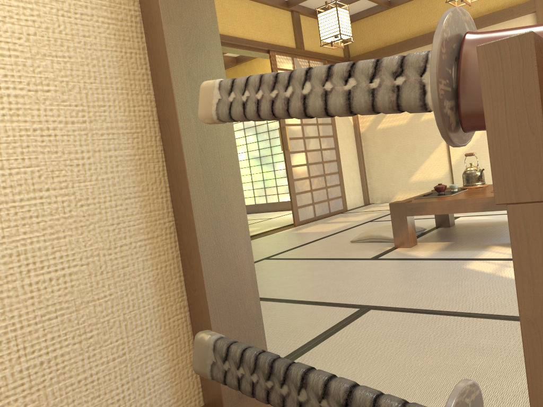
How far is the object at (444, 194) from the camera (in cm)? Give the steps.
Opposite edges: (414, 198), (468, 189)
True span ≈ 44.1 cm
Span in pixels = √((468 - 414)² + (198 - 189)²) = 55 px
Focal length ≈ 470 px
Depth = focal length · true span / span in pixels = 470 · 44.1 / 55 = 376.9 cm
